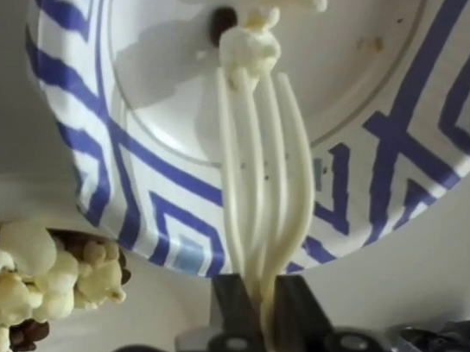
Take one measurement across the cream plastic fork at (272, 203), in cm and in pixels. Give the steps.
Physical size ≈ 2.4 cm
Edge pixels: (223, 206), (313, 201)
Size in the image = √((313 - 223)² + (206 - 201)²) = 90 px
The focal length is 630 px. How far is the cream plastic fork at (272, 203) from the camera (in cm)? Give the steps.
Depth = focal length × physical size / size in the image = 630 × 2.4 / 90 = 16.8 cm
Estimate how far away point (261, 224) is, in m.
0.172
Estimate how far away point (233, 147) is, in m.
0.177
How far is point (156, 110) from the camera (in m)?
0.190
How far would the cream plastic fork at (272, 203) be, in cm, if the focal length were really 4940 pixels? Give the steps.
Depth = focal length × physical size / size in the image = 4940 × 2.4 / 90 = 131.7 cm
